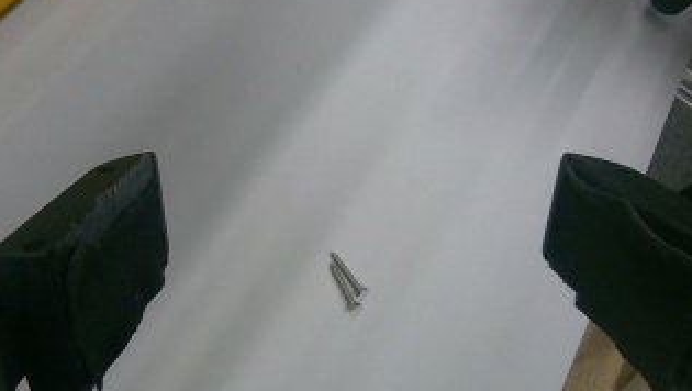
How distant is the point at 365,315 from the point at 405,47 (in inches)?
6.11

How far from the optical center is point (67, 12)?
237 millimetres

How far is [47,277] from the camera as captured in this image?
0.207ft

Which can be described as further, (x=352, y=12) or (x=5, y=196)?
(x=352, y=12)

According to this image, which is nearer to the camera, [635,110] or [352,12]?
[352,12]

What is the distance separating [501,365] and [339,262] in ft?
0.32

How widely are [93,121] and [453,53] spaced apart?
20.3 centimetres

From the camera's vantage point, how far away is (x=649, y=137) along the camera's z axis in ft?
0.99

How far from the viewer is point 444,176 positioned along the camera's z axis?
26.4 cm

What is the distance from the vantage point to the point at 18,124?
217 millimetres

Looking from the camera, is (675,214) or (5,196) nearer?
(675,214)

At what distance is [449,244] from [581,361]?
0.615 feet

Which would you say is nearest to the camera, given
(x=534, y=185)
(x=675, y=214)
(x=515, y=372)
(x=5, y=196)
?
(x=675, y=214)

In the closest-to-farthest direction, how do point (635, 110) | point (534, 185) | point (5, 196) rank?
point (5, 196) < point (534, 185) < point (635, 110)

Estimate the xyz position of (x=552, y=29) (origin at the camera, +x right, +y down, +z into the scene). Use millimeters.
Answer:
(131, -105, 309)

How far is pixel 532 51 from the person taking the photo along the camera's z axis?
0.30 metres

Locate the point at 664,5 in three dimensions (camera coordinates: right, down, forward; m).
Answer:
(0.199, -0.119, 0.307)

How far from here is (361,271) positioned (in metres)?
0.24

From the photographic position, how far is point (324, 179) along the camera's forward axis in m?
0.25

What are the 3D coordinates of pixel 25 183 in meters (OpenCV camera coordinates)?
(-0.148, -0.006, 0.211)

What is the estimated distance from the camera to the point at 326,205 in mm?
244

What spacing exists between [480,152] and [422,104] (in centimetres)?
4.2

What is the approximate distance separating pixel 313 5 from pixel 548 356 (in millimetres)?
229
